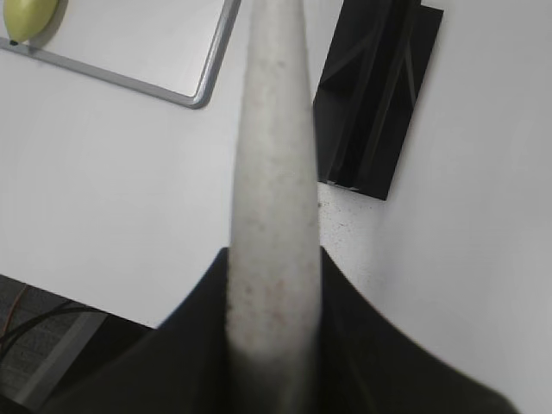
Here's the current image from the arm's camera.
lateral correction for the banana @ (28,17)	left
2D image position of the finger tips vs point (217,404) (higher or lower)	higher
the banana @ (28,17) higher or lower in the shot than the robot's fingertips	higher
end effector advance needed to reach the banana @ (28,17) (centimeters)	28
